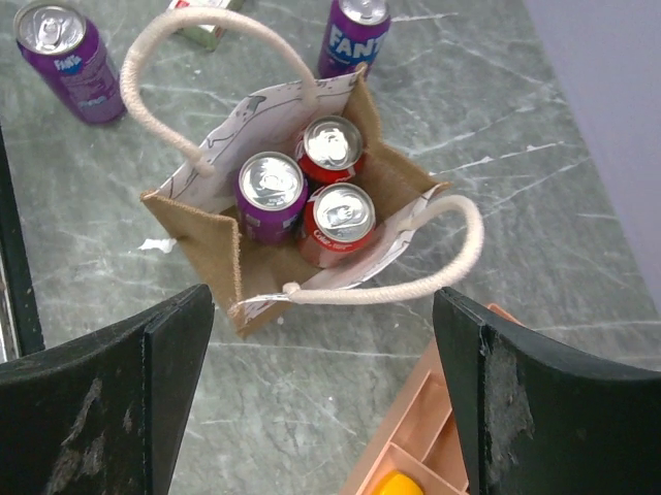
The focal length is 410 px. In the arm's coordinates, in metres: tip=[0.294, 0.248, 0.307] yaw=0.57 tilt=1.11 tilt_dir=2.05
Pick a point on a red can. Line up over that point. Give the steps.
Red can: at (338, 226)
Spot straight below the gripper: (281, 320)
Offset right in the picture ≈ 0.039 m
Offset up in the picture ≈ 0.076 m
Picture right, in the arm's axes = (cos(yaw), sin(yaw)) = (cos(0.57), sin(0.57)) = (0.842, 0.540)
Picture up, in the arm's axes = (-sin(yaw), cos(yaw)) = (-0.540, 0.842)
Move = offset right · picture right + offset up · picture up = 0.039 · (0.842, 0.540) + 0.076 · (-0.540, 0.842) = (-0.008, 0.085) m
Goal = tip + move = (0.294, 0.248) + (-0.008, 0.085) = (0.286, 0.333) m
Distance to move = √((-0.008)² + 0.085²) = 0.085 m
Lined up to begin with (within 0.02 m)? 0.085 ≥ 0.02, so no
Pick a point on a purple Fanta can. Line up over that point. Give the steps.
Purple Fanta can: at (358, 23)
Spot straight below the gripper: (281, 320)
Offset right in the picture ≈ 0.059 m
Offset up in the picture ≈ 0.288 m
Picture right, in the arm's axes = (cos(yaw), sin(yaw)) = (cos(0.57), sin(0.57)) = (0.842, 0.540)
Picture up, in the arm's axes = (-sin(yaw), cos(yaw)) = (-0.540, 0.842)
Move = offset right · picture right + offset up · picture up = 0.059 · (0.842, 0.540) + 0.288 · (-0.540, 0.842) = (-0.106, 0.274) m
Goal = tip + move = (0.294, 0.248) + (-0.106, 0.274) = (0.188, 0.522) m
Distance to move = √((-0.106)² + 0.274²) = 0.294 m
Lined up to begin with (within 0.02 m)? 0.294 ≥ 0.02, so no
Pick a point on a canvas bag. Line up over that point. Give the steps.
Canvas bag: at (253, 278)
Spot straight below the gripper: (281, 320)
Offset right in the picture ≈ -0.032 m
Offset up in the picture ≈ 0.043 m
Picture right, in the arm's axes = (cos(yaw), sin(yaw)) = (cos(0.57), sin(0.57)) = (0.842, 0.540)
Picture up, in the arm's axes = (-sin(yaw), cos(yaw)) = (-0.540, 0.842)
Move = offset right · picture right + offset up · picture up = -0.032 · (0.842, 0.540) + 0.043 · (-0.540, 0.842) = (-0.050, 0.019) m
Goal = tip + move = (0.294, 0.248) + (-0.050, 0.019) = (0.244, 0.267) m
Distance to move = √((-0.050)² + 0.019²) = 0.053 m
Lined up to begin with (within 0.02 m)? 0.053 ≥ 0.02, so no
